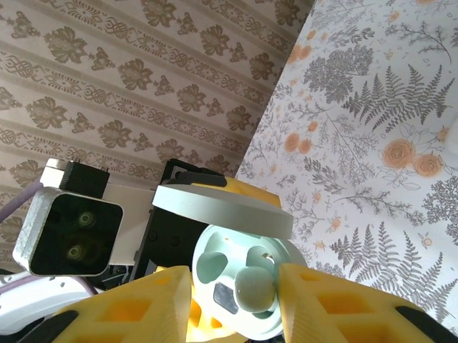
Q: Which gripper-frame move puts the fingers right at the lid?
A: left: 0 cm, up: 2 cm, forward: 1 cm
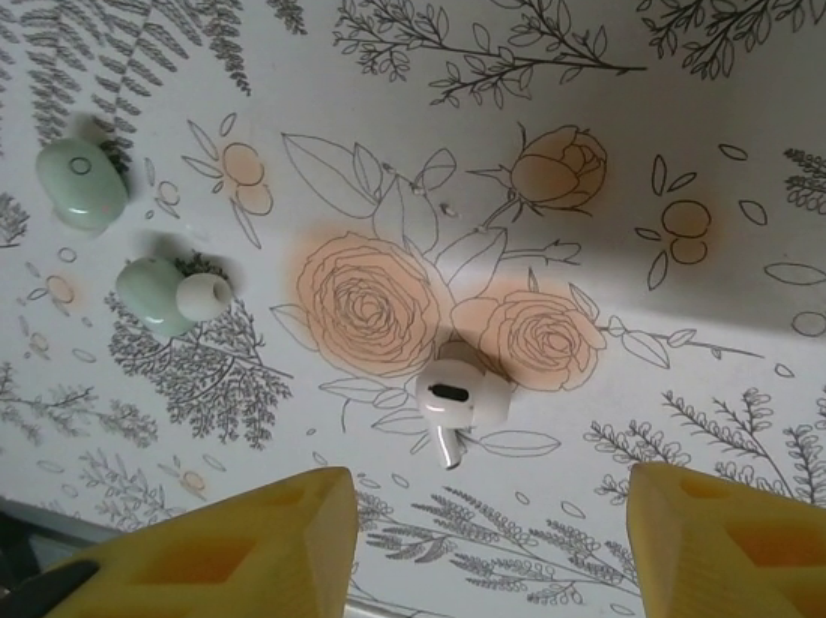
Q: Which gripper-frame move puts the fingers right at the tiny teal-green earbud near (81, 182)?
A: left: 9 cm, up: 3 cm, forward: 6 cm
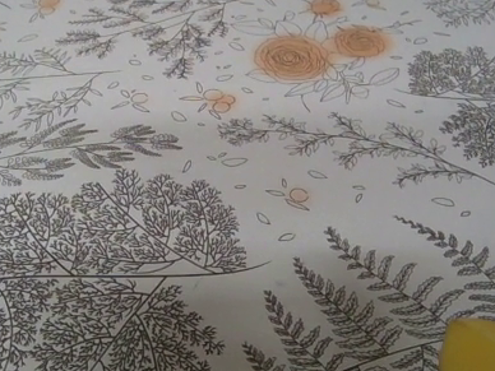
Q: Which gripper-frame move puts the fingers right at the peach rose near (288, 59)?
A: right: 5 cm, up: 1 cm, forward: 20 cm
